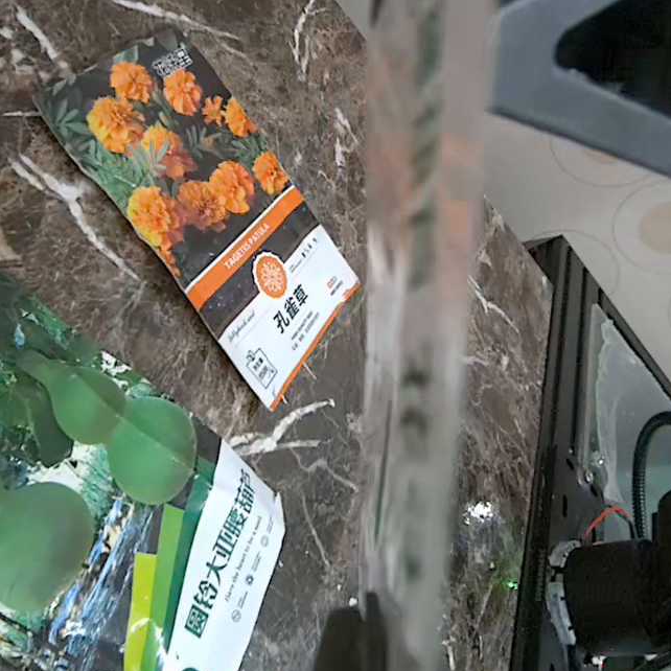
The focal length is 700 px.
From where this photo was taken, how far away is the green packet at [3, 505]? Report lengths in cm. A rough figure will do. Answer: I'd say 24 centimeters.
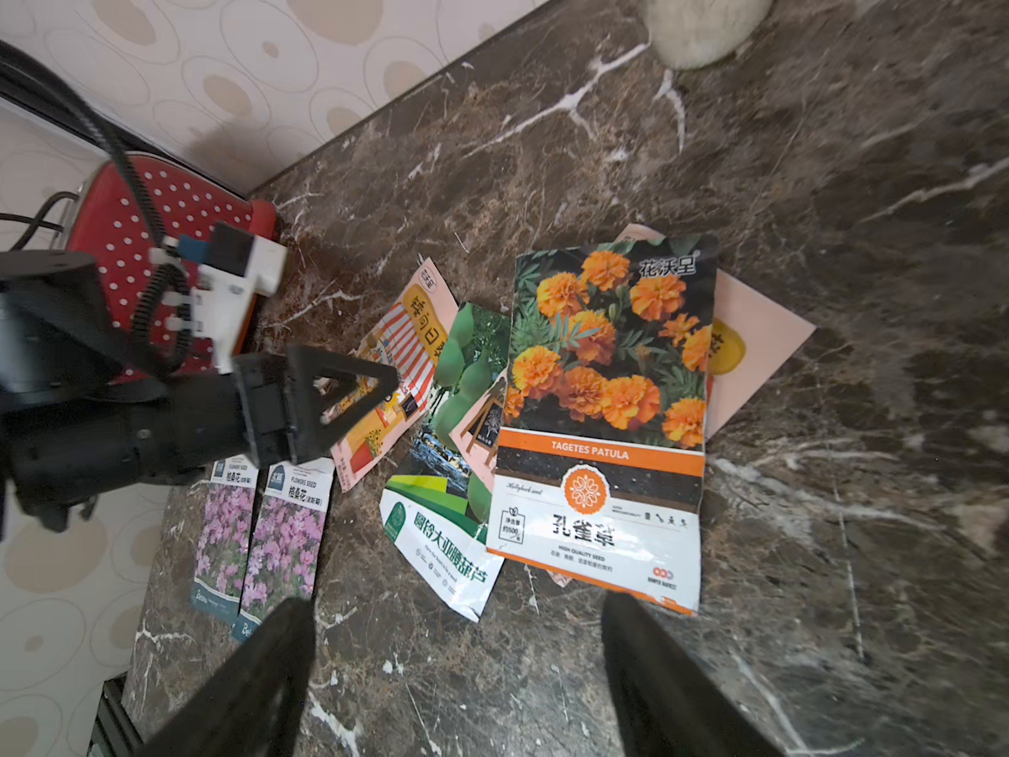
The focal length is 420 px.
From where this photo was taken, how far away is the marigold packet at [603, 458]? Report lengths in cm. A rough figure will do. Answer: I'd say 23 centimeters.
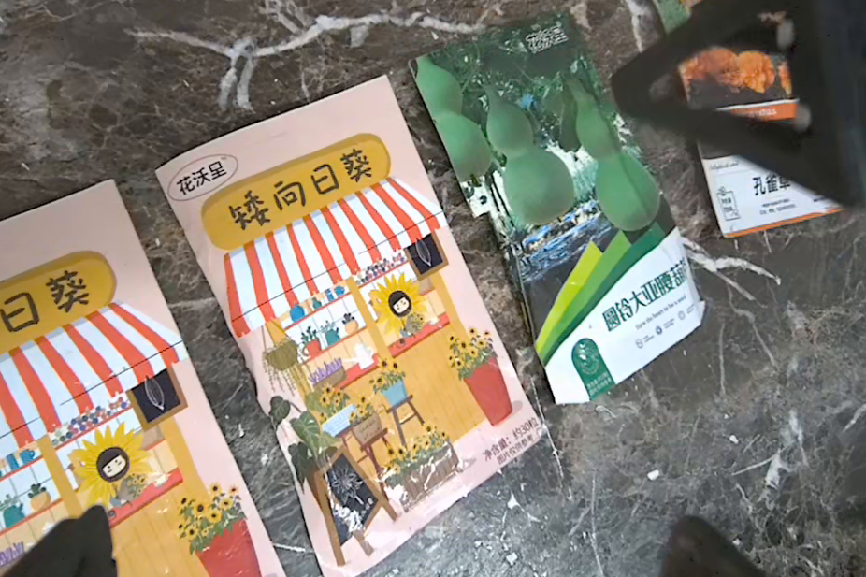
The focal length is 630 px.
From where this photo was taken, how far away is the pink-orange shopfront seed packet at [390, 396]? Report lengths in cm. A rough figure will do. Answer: I'd say 27 centimeters.
